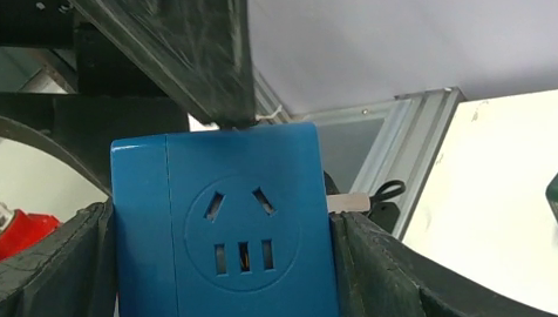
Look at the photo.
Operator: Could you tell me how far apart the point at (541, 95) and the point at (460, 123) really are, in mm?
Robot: 87 millimeters.
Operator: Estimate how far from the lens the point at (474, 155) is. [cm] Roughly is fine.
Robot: 57 centimeters.
